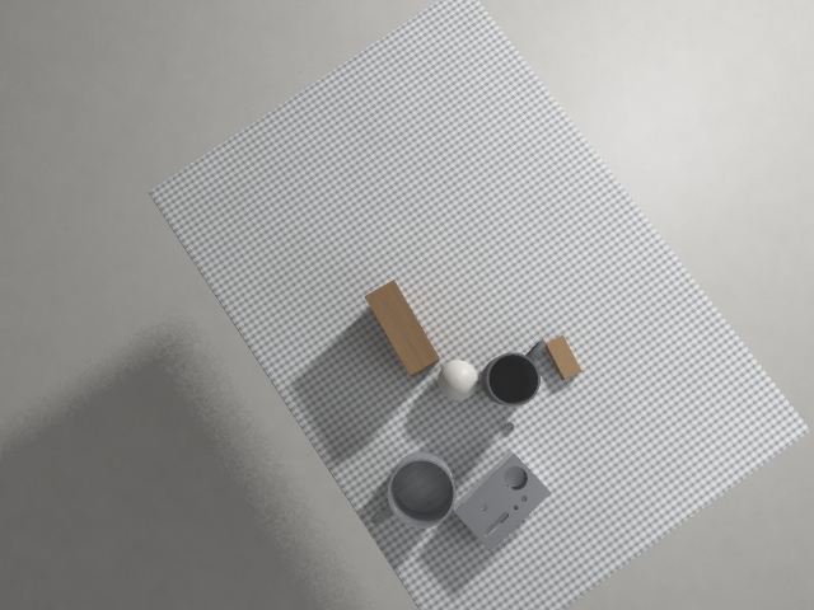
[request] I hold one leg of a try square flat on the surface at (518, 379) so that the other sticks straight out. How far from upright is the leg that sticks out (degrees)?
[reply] 0
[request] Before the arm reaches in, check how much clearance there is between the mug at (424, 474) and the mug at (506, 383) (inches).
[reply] 4.3
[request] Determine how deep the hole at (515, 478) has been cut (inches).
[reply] 1.1
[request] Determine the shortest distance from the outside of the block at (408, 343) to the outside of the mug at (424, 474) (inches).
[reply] 4.2
